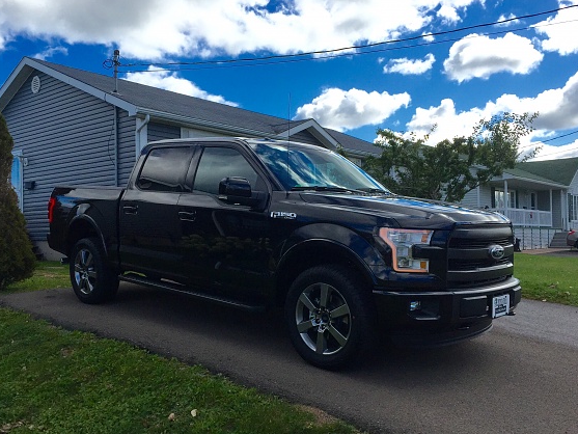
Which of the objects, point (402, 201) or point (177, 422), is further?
point (402, 201)

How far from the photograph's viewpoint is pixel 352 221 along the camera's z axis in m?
3.95

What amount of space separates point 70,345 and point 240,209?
2087 mm

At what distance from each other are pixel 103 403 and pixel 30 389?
0.90 meters

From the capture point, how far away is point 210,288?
4886mm

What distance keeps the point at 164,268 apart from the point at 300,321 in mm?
1781

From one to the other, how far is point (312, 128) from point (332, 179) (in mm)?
11667

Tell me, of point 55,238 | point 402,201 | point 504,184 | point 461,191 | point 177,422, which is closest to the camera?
point 177,422

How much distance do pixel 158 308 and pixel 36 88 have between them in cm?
1339

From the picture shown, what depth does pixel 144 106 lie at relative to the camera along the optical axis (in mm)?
12760

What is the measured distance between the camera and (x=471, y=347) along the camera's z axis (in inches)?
191

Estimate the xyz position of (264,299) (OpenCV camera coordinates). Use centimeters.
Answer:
(-21, 71, 450)

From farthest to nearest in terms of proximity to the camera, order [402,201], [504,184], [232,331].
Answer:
[504,184]
[232,331]
[402,201]

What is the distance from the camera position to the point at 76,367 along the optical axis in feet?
14.5

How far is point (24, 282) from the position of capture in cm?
863

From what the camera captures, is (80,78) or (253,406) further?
(80,78)

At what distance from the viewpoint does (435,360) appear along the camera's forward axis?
14.4 feet

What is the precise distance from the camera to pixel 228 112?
1711 centimetres

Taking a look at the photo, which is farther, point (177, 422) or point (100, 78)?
point (100, 78)

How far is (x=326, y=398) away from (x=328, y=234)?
1198 millimetres

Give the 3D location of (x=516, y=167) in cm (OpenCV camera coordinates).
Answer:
(1415, -306, 3272)

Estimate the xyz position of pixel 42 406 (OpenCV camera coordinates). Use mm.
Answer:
(-1862, 1428, 3927)

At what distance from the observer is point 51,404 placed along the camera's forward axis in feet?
12.9
